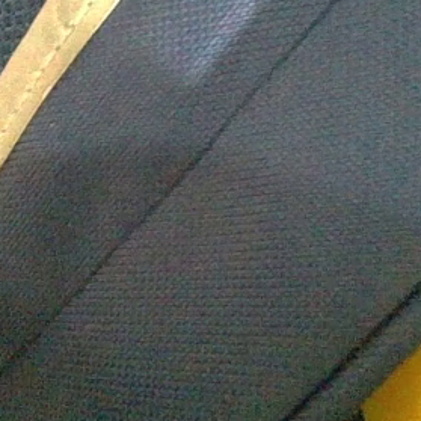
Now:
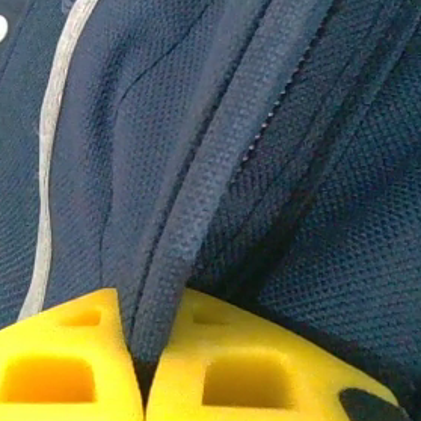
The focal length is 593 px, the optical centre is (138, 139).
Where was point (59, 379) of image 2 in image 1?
moved
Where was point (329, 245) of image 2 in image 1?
moved
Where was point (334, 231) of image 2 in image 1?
moved
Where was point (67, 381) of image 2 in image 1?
moved
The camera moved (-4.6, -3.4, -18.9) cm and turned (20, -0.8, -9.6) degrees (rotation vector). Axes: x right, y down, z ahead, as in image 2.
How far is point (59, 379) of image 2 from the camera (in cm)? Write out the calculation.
Same point in image 1: it moved, so can't triangulate
Depth ≈ 7.2 cm
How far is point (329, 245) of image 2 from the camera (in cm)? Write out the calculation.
Same point in image 1: it moved, so can't triangulate
Depth ≈ 8.2 cm
